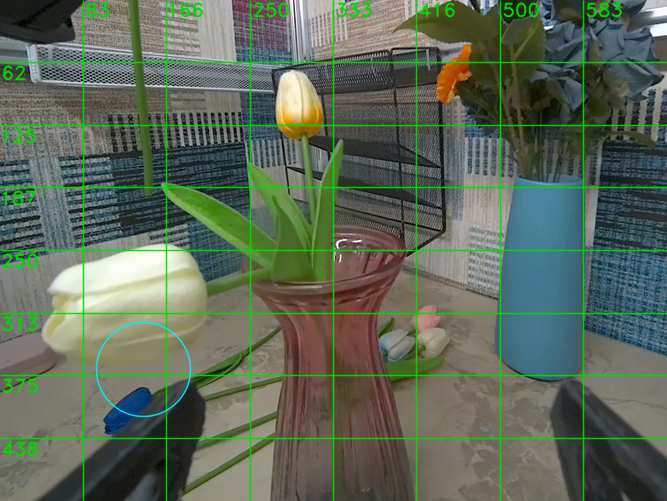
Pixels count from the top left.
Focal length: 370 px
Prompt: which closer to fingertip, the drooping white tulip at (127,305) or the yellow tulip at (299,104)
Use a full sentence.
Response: Comparing the drooping white tulip at (127,305) with the yellow tulip at (299,104), the fingertips are nearer to the drooping white tulip.

